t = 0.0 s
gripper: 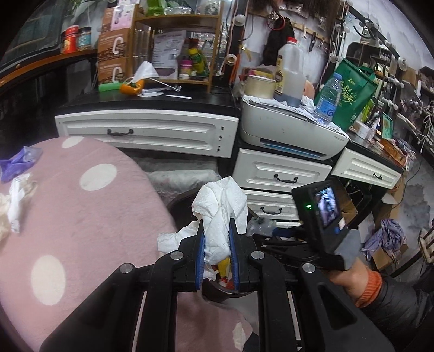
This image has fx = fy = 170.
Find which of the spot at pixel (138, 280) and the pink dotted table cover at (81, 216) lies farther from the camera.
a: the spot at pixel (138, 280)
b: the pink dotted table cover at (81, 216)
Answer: b: the pink dotted table cover at (81, 216)
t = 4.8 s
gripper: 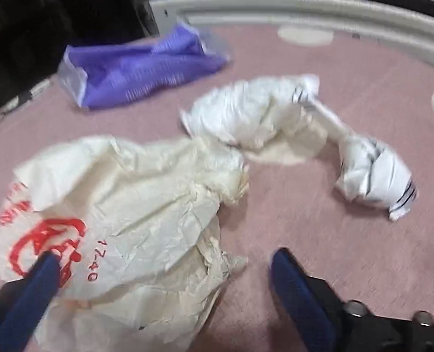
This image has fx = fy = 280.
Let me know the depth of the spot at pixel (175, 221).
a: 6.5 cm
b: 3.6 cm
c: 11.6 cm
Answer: c: 11.6 cm
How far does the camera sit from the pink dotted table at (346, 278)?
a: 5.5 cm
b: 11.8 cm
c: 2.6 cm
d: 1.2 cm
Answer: b: 11.8 cm
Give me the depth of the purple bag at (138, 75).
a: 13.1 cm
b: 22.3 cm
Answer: b: 22.3 cm
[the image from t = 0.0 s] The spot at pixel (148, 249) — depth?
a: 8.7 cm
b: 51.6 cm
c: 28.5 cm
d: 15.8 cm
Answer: d: 15.8 cm
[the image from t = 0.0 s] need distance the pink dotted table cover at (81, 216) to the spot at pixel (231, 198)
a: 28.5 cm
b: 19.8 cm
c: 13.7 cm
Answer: b: 19.8 cm
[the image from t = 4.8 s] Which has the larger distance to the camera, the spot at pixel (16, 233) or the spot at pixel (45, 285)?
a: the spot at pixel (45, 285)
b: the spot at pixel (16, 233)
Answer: b: the spot at pixel (16, 233)
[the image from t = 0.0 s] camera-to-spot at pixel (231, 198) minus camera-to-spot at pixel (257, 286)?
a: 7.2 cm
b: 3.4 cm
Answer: a: 7.2 cm
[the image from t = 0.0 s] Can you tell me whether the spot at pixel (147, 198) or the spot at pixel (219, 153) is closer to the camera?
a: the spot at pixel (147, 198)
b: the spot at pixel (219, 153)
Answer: a: the spot at pixel (147, 198)
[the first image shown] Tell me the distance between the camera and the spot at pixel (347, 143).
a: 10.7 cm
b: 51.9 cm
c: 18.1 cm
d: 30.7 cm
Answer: b: 51.9 cm
